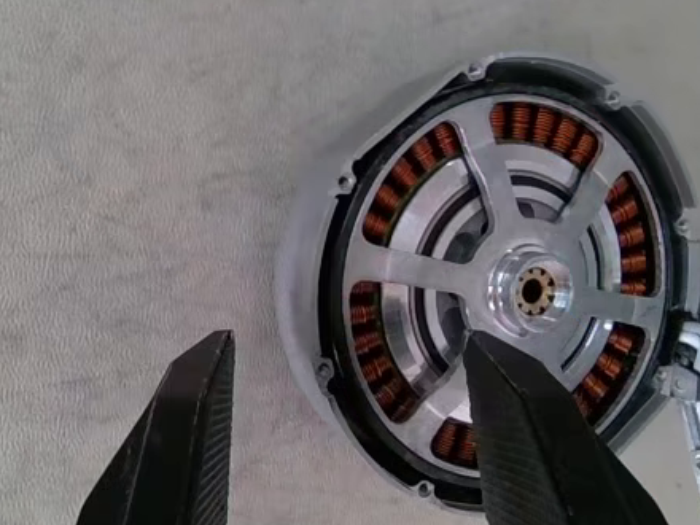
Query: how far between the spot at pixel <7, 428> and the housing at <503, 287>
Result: roughly 10.3 centimeters
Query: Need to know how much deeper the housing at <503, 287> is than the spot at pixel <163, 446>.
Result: I'd say 6.6 centimeters.
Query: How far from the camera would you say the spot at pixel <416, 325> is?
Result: That's 12.0 centimeters.
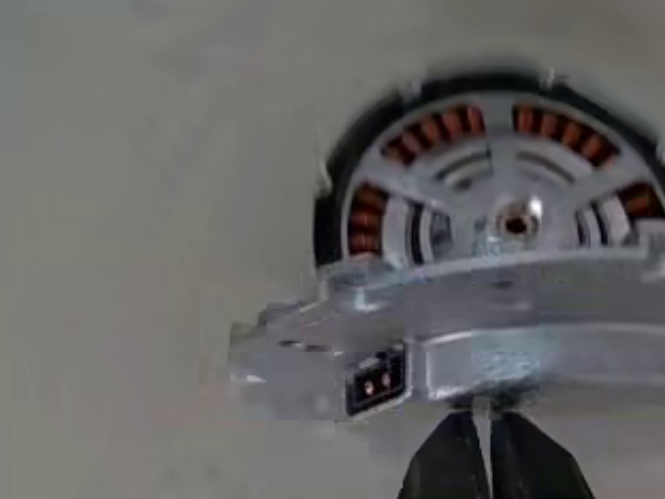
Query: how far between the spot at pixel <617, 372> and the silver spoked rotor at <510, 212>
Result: roughly 5.9 centimeters
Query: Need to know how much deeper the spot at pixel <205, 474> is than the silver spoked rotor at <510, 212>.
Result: I'd say 3.7 centimeters.
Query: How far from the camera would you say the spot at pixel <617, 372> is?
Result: That's 10.4 centimeters.
